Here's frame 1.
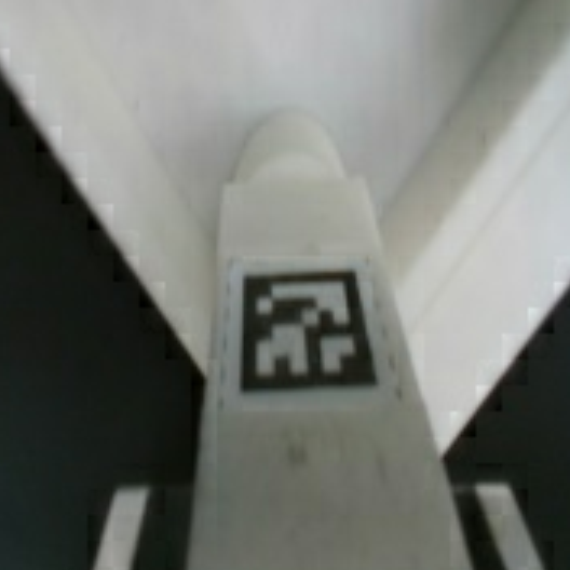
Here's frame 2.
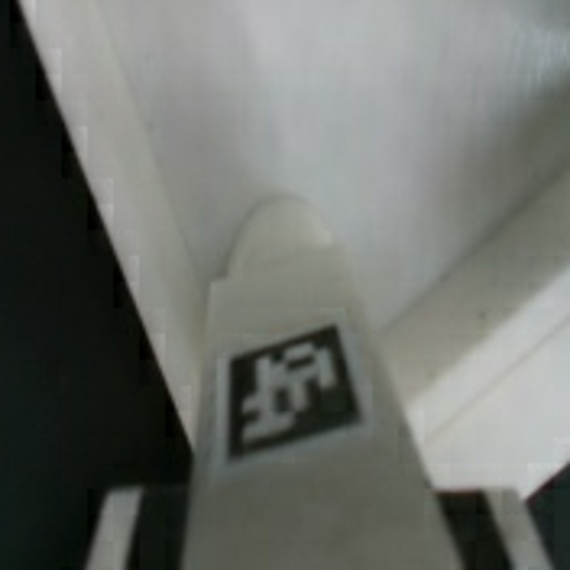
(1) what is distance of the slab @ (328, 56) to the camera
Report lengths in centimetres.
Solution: Somewhere near 13.2 centimetres.
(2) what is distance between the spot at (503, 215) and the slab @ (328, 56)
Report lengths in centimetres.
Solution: roughly 5.5 centimetres
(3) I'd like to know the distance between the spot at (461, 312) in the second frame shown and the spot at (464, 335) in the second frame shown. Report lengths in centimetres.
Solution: Just about 0.6 centimetres.
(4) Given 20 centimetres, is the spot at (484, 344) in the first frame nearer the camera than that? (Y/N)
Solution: Y.
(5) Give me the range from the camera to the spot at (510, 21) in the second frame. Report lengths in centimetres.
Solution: About 13.3 centimetres.
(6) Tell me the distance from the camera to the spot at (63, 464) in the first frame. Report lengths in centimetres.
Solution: 16.0 centimetres from the camera.
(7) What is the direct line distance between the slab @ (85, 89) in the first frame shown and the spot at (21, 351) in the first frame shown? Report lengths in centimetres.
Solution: I'd say 5.6 centimetres.
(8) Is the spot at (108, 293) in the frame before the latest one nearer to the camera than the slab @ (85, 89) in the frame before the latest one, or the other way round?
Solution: That's the slab @ (85, 89) in the frame before the latest one.
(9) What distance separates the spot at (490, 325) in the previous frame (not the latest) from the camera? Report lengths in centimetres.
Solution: I'd estimate 12.3 centimetres.
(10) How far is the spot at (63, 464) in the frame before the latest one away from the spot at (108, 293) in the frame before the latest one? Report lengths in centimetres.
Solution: About 3.7 centimetres.
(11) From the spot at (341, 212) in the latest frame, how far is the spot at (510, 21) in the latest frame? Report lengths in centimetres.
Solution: My estimate is 5.1 centimetres.
